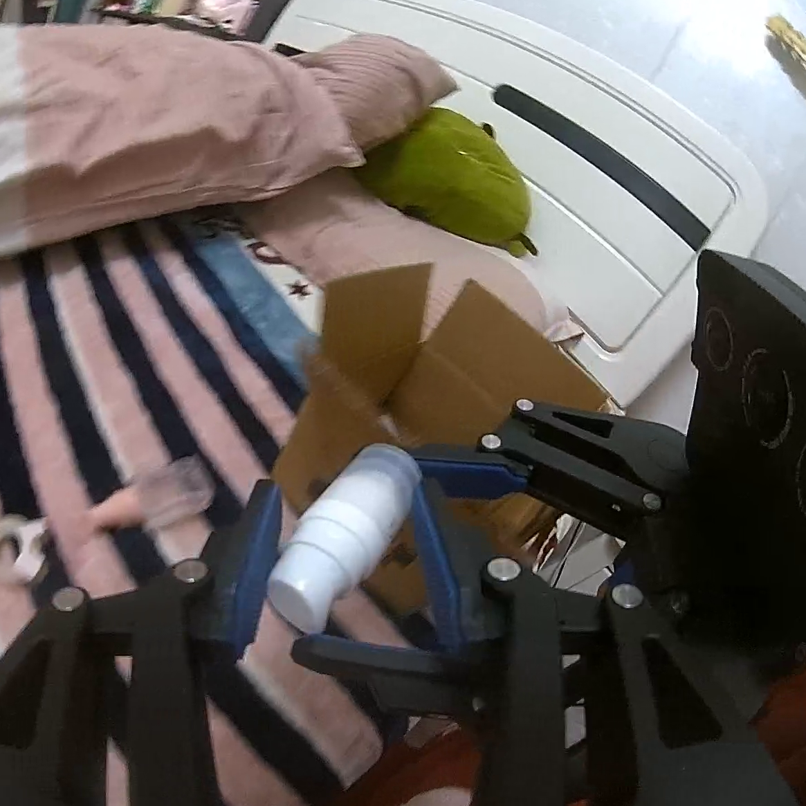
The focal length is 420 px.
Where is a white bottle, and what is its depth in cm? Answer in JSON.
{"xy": [338, 544], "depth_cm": 10.1}
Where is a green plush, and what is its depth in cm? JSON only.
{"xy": [445, 171], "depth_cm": 64.3}
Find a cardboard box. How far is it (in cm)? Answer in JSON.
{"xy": [380, 384], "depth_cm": 36.4}
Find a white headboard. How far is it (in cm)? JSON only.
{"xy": [634, 184], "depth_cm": 59.8}
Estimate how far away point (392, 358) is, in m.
0.345
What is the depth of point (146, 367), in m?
0.353
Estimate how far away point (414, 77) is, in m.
0.549
